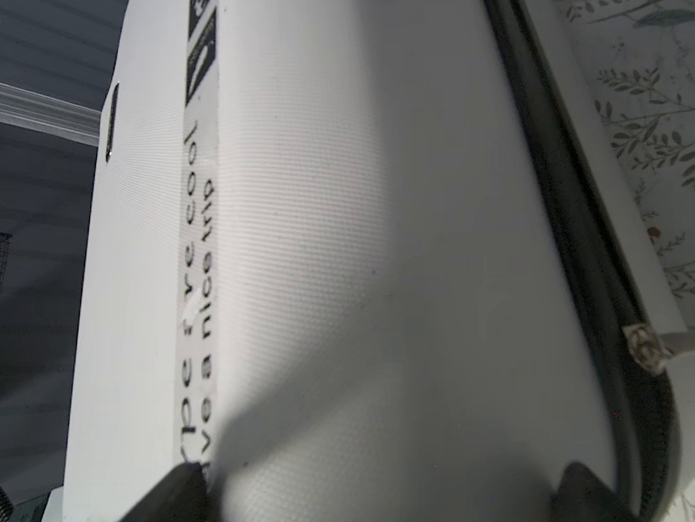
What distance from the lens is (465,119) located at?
0.354 ft

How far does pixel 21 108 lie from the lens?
0.760 metres

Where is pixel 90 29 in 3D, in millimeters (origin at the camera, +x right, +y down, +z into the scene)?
(-352, -300, 619)

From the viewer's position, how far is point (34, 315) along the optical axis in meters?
0.748

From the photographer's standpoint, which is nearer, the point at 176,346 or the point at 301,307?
the point at 301,307

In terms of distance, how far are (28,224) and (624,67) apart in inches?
33.92

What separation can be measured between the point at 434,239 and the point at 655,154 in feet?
0.636

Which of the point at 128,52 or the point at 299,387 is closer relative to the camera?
the point at 299,387

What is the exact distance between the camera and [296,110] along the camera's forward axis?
10.3 centimetres

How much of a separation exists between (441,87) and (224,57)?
2.34 inches

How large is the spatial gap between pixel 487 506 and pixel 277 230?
70 mm

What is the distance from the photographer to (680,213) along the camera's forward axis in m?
0.205

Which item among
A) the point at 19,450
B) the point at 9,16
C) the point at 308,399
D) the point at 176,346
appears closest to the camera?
the point at 308,399

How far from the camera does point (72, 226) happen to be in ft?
2.614

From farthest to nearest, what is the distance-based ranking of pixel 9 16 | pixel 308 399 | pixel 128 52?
pixel 9 16
pixel 128 52
pixel 308 399

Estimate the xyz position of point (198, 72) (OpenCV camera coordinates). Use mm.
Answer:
(-46, -55, 137)

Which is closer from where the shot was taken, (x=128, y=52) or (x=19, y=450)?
(x=128, y=52)

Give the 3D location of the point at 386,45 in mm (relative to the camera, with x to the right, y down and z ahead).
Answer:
(10, -50, 105)

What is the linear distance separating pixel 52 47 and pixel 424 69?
0.747 metres

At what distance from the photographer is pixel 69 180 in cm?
80.6

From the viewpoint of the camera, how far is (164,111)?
167mm

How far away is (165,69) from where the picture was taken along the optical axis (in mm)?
175
